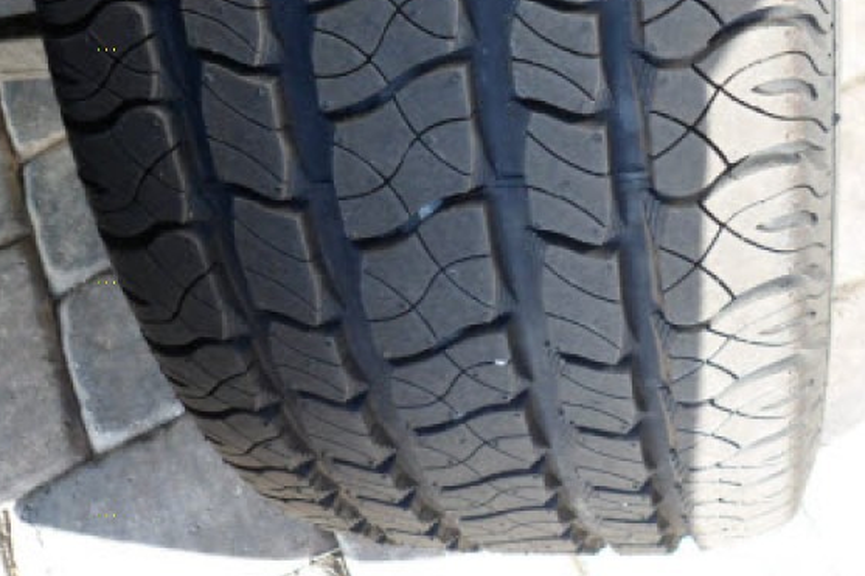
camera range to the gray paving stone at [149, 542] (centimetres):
80.3
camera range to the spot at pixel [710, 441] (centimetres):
64.0
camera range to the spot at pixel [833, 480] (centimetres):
77.8
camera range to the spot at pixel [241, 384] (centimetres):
62.7
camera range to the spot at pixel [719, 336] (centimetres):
61.0
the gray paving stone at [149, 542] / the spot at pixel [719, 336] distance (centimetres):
30.9
